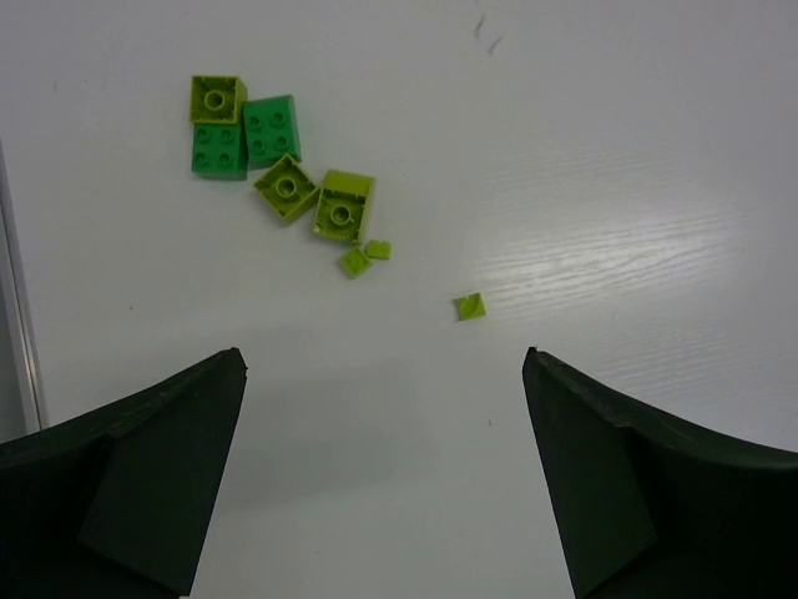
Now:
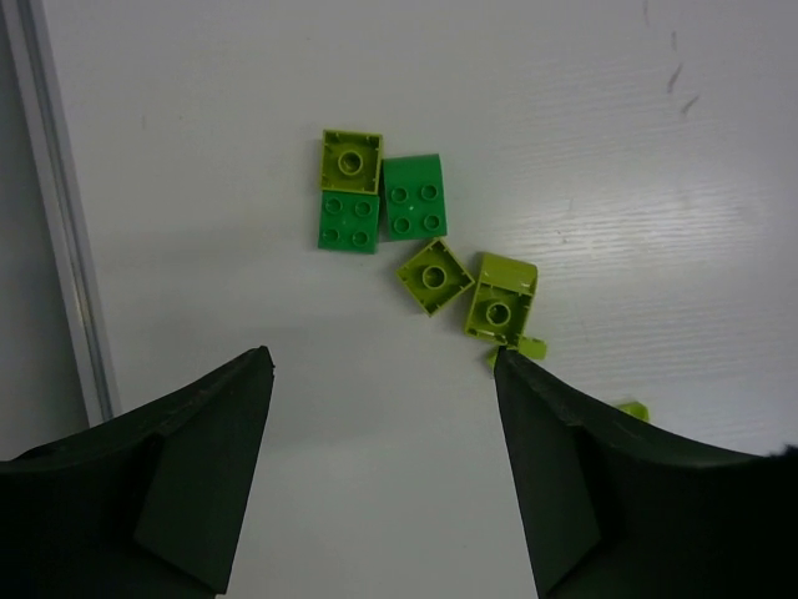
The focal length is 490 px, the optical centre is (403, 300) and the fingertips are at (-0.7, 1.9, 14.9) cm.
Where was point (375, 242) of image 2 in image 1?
[239, 166]
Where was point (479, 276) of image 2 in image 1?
[322, 183]
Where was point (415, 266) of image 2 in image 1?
[270, 179]
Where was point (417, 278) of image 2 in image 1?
[271, 189]
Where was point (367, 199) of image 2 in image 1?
[228, 127]
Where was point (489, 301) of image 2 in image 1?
[334, 205]
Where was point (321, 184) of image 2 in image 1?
[190, 118]
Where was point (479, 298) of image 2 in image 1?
[325, 203]
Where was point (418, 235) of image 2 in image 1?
[270, 153]
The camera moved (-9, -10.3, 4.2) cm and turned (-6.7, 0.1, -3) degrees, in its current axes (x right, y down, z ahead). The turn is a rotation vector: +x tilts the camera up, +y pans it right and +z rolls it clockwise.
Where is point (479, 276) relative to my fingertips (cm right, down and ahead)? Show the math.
Match in image 1: (322, 183)
Lens distortion: small
With the camera's turn undone = (322, 183) rotated by (6.7, -0.1, 3) degrees = (326, 116)
Shift in y = 116 − 276 = -160 px
Pixels from centre = 116 − 300 = -184 px
Depth = (focal length × move down − pixels from centre × move ahead) ÷ shift = (490 × (-10.3) − (-184) × 4.2) ÷ (-160) = (-5047 − (-772.8)) ÷ (-160) = -4274.2 ÷ (-160) = 26.7 cm
Right of the camera = (x − centre x) × depth ÷ focal length = (479 − 403) × 26.7 ÷ 490 = 4.1 cm
Down from the camera = (y − centre y) × depth ÷ focal length = (276 − 300) × 26.7 ÷ 490 = -1.3 cm
From the fingertips = (right, down, depth) − fingertips = (4.1, -1.3, 26.7) − (-0.7, 1.9, 14.9) = (4.8, -3.2, 11.8) cm
Would closing now pinch that exact spot? no
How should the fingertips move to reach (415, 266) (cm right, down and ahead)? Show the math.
Match in image 1: (270, 179)
Lens distortion: small
With the camera's turn undone = (270, 179) rotated by (6.7, -0.1, 3) degrees = (272, 109)
Shift in y = 109 − 266 = -157 px
Pixels from centre = 109 − 300 = -191 px
Depth = (focal length × move down − pixels from centre × move ahead) ÷ shift = (490 × (-10.3) − (-191) × 4.2) ÷ (-157) = (-5047 − (-802.2)) ÷ (-157) = -4244.8 ÷ (-157) = 27.0 cm
Right of the camera = (x − centre x) × depth ÷ focal length = (415 − 403) × 27.0 ÷ 490 = 0.7 cm
Down from the camera = (y − centre y) × depth ÷ focal length = (266 − 300) × 27.0 ÷ 490 = -1.9 cm
From the fingertips = (right, down, depth) − fingertips = (0.7, -1.9, 27.0) − (-0.7, 1.9, 14.9) = (1.4, -3.8, 12.1) cm
Would closing now pinch that exact spot? no
